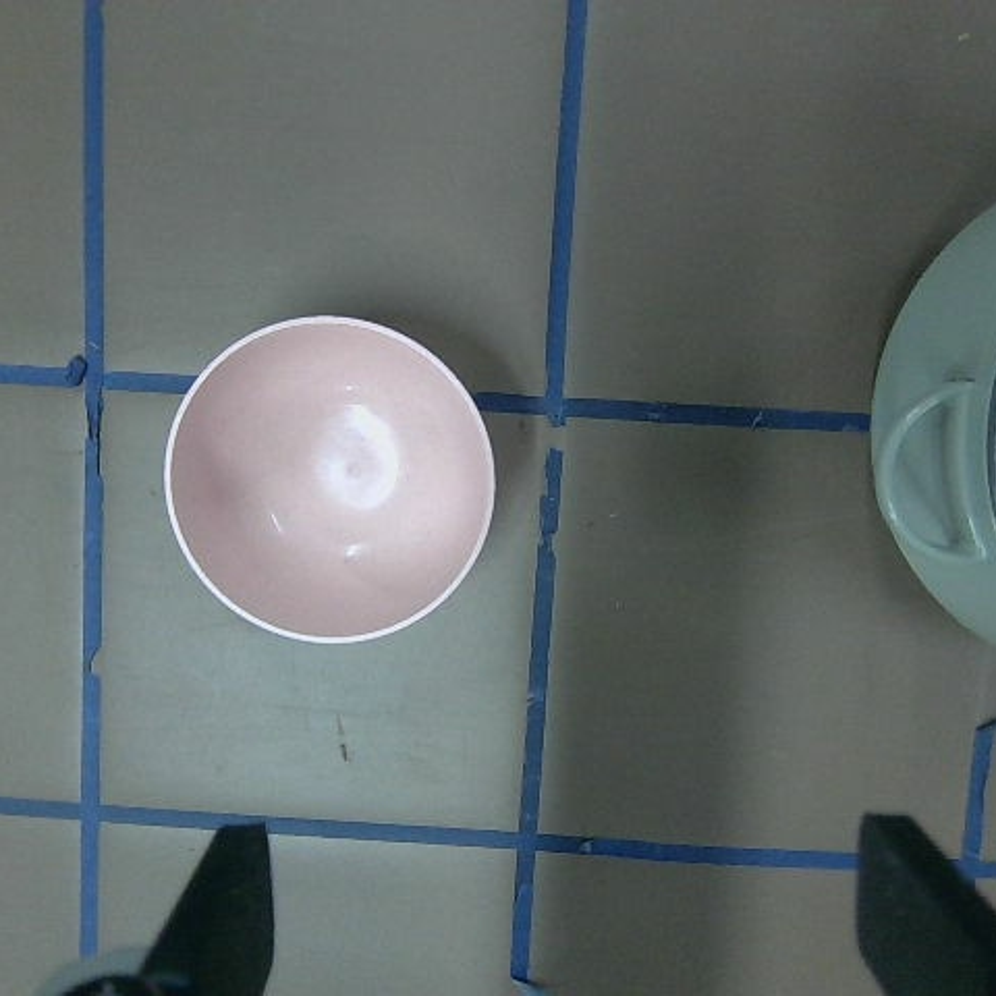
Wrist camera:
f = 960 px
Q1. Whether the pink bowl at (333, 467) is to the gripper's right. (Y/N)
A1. N

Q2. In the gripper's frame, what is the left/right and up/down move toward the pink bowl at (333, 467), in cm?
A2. left 9.0 cm, up 3.9 cm

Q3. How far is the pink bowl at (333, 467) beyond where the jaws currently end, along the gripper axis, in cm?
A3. approx. 34.0 cm

